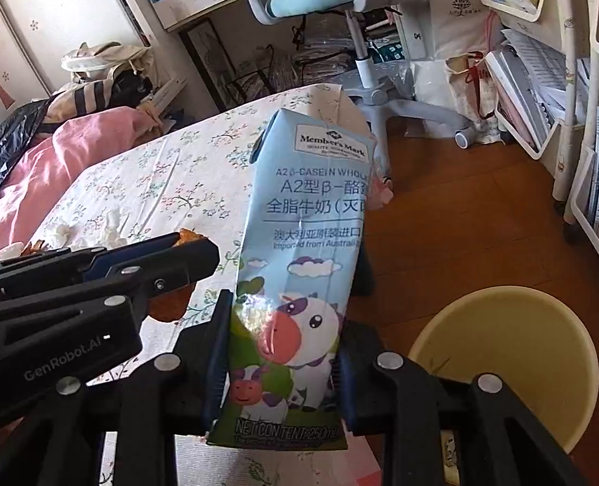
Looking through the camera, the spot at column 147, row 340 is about 20 cm away.
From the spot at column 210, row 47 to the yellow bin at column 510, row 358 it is 159 cm.
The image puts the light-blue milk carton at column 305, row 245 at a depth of 10 cm.
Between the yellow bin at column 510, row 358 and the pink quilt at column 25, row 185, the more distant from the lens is the pink quilt.
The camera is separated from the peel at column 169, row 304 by 14 cm.
